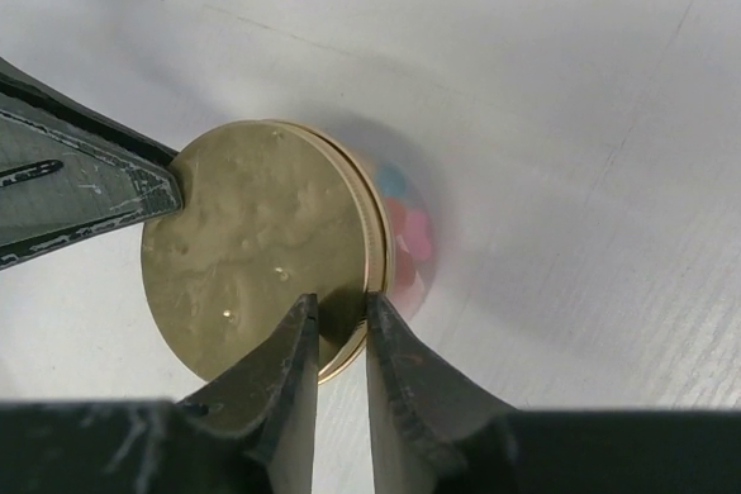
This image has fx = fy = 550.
Relative to the camera, the round gold lid @ (x=275, y=236) sits at a depth of 6 inches.
The lateral correction needed for the round gold lid @ (x=275, y=236) is to the left.
